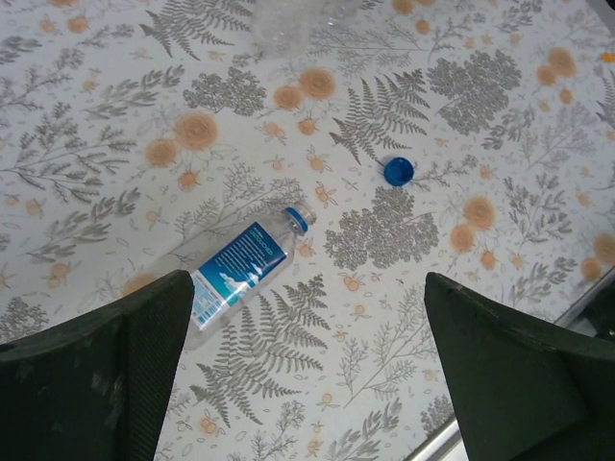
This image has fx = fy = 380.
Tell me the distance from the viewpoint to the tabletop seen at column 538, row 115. 0.489 m.
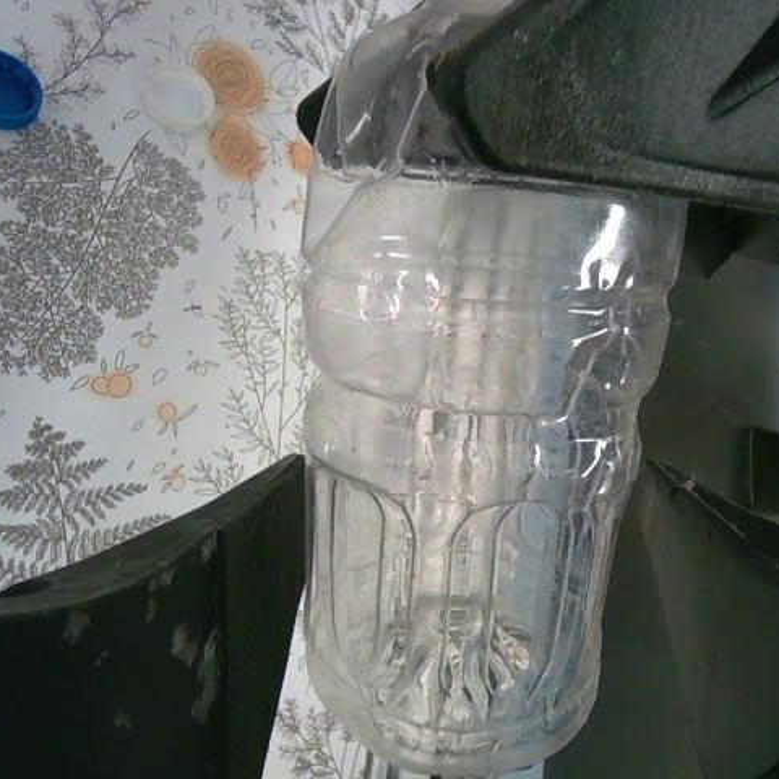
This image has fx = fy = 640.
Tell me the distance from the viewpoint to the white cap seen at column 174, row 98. 0.326 m.
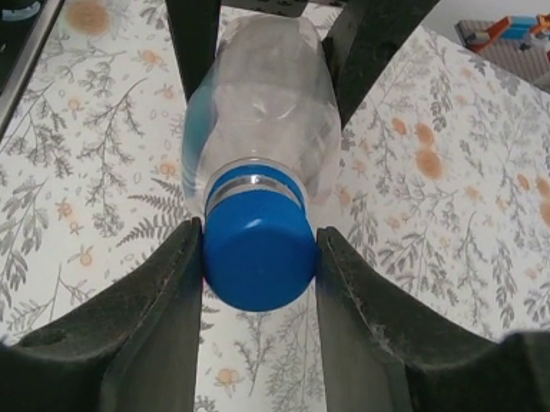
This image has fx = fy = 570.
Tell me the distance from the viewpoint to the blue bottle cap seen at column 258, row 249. 0.138 m.
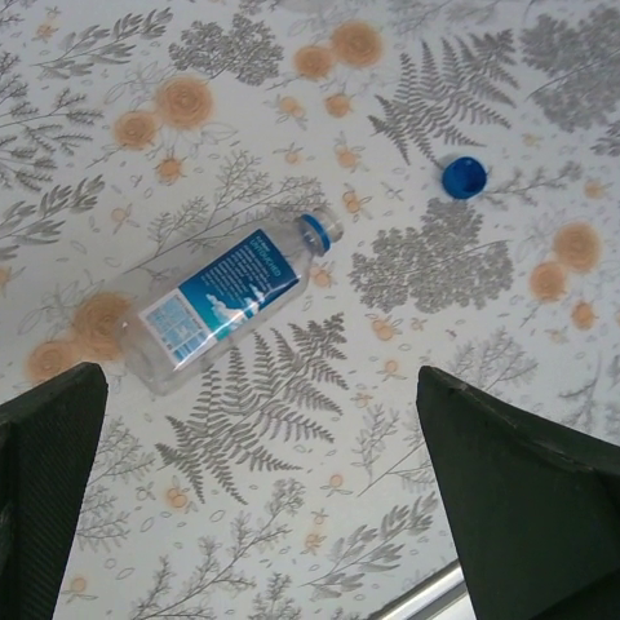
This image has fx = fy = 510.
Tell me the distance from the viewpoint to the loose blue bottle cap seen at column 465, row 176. 0.385 m.
